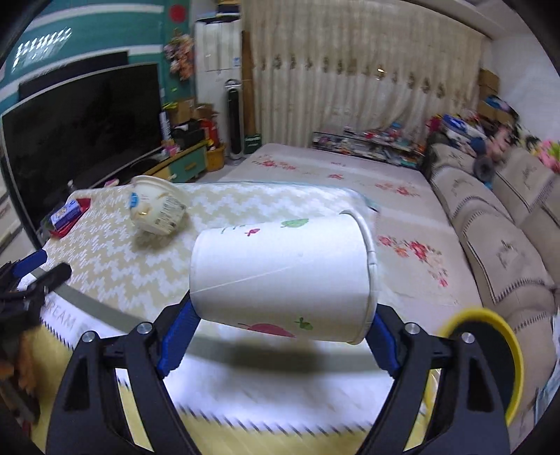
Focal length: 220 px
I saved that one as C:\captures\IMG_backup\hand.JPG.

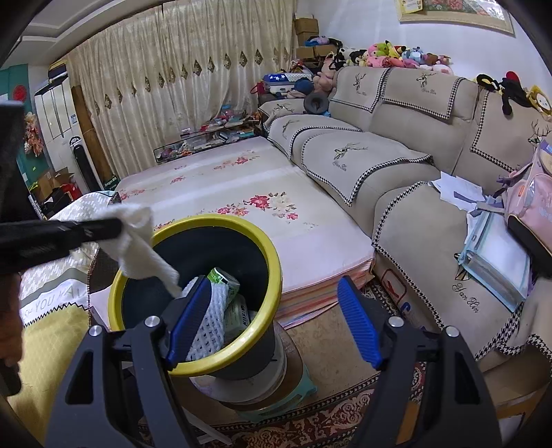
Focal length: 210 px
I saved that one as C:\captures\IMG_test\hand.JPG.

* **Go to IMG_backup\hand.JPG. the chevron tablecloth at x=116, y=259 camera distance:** 228mm
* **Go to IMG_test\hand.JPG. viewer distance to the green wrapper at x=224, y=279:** 322mm
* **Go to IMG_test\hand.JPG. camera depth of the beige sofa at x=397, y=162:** 799mm
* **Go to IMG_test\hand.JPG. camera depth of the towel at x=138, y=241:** 164mm
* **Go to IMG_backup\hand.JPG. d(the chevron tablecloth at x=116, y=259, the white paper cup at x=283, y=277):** 261mm
